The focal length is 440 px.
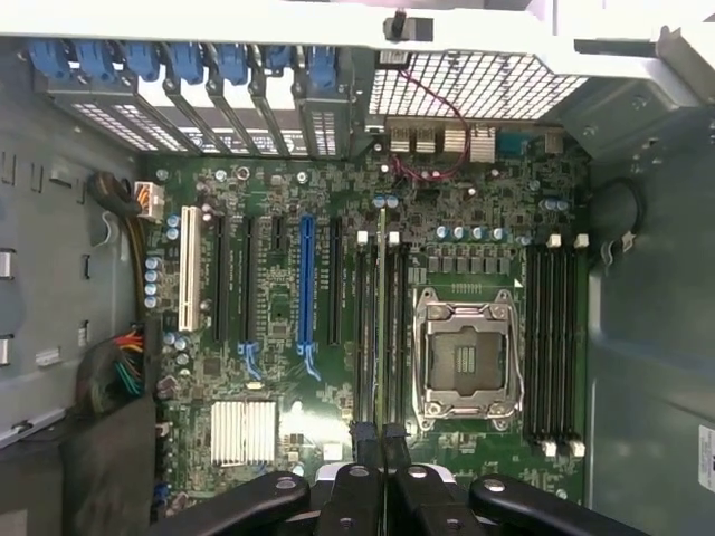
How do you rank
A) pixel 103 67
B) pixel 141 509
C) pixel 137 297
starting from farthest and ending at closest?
pixel 137 297, pixel 141 509, pixel 103 67

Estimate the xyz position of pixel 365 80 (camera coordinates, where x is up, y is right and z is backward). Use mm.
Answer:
(102, 5, -234)

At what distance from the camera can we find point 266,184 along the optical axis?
1.046ft

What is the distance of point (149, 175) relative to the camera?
315mm

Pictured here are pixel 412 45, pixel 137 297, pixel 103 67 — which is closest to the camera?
pixel 412 45

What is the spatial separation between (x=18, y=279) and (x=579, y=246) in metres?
0.335

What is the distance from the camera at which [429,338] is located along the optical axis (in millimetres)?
318

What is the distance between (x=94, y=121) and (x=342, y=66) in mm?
146

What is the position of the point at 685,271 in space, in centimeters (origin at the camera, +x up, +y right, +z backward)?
(0.1, 17.5, -23.2)

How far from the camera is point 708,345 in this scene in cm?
21.5

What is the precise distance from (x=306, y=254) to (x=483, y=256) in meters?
0.129

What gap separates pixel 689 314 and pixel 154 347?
1.065ft

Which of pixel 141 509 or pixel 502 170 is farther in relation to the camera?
pixel 502 170

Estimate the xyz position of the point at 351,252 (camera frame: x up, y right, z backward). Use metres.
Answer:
(0.015, -0.004, -0.320)

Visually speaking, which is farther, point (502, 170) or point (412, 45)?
point (502, 170)

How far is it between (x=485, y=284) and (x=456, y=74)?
154mm

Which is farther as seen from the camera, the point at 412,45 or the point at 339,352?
the point at 339,352

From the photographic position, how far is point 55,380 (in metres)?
0.229

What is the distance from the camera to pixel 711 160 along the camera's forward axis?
0.704 feet

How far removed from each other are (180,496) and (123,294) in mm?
150

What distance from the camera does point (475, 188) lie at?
1.063ft

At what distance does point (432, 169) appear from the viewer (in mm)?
322

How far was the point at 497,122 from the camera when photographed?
290mm
